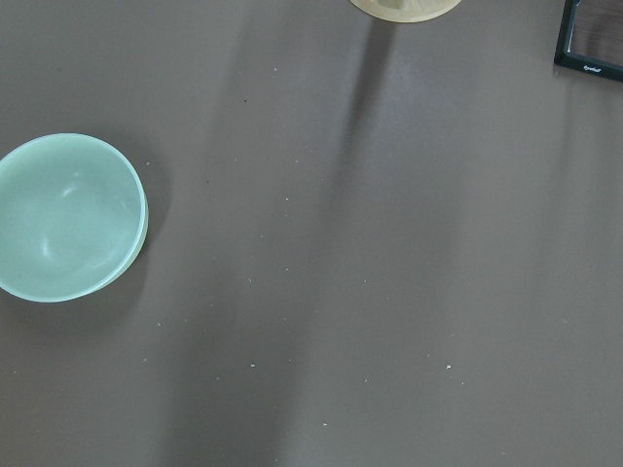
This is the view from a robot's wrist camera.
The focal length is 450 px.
point (412,254) / point (65,35) distance (cm) = 40
true distance point (83,127) to point (419,251) (cm) = 33
point (412,254) camera depth (cm) = 40
point (65,35) camera range (cm) = 44
point (128,344) depth value (cm) = 39
point (321,122) z distance from camera (cm) = 43
viewer distance to point (419,251) (cm) = 40
